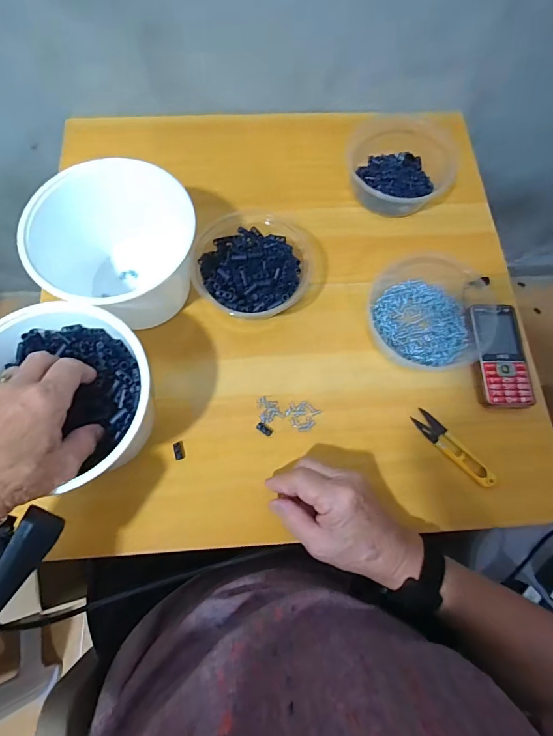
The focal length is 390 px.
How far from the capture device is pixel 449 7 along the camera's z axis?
1.668 ft

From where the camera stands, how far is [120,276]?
1.631 ft

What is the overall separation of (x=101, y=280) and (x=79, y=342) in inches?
5.37

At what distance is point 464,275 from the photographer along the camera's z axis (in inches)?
19.85

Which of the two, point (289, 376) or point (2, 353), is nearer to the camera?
point (2, 353)

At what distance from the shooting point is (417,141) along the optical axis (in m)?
0.552

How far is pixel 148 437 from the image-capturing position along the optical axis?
1.450ft

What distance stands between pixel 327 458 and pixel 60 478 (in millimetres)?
260

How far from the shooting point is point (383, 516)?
1.231 feet

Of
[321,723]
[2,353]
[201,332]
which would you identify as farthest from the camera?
[201,332]

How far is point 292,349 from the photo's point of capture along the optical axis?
1.579ft

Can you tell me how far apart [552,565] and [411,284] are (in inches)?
18.66

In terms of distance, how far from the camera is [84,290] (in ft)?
1.603

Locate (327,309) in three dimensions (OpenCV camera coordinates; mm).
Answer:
(64, -74, 493)

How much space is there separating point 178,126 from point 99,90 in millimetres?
111

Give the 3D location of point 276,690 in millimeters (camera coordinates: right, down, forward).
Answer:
(0, 223, 273)

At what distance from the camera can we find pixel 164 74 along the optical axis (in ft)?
1.775

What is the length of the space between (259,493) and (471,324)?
32.1 centimetres

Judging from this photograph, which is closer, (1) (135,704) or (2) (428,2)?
(1) (135,704)

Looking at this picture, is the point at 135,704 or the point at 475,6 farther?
the point at 475,6

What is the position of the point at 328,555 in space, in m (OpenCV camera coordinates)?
(0.047, 0.168, 0.352)

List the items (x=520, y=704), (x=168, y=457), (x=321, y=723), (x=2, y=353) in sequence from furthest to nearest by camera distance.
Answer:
(x=168, y=457)
(x=2, y=353)
(x=520, y=704)
(x=321, y=723)

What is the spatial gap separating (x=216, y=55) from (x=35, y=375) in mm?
491
